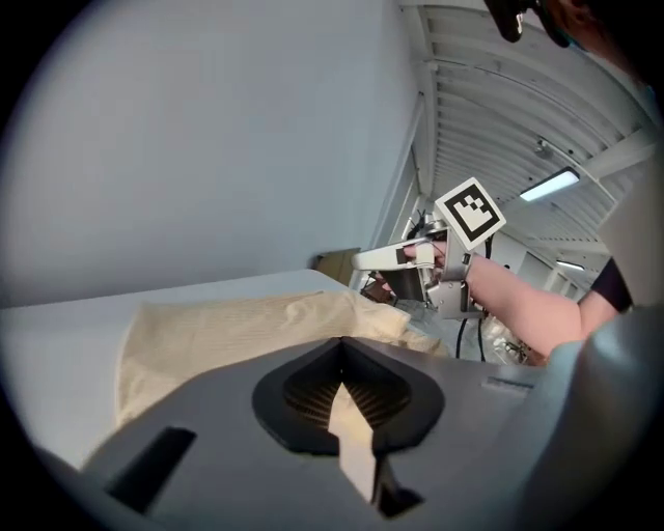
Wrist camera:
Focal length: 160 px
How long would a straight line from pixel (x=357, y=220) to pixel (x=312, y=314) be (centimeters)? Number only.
89.5
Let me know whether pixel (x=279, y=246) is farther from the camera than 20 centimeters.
Yes.
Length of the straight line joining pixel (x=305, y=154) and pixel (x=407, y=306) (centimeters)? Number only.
295.5
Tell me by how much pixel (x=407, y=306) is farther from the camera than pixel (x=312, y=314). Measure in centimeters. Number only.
247.5
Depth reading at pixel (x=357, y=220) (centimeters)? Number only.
106.4
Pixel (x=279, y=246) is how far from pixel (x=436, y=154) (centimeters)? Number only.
317.9
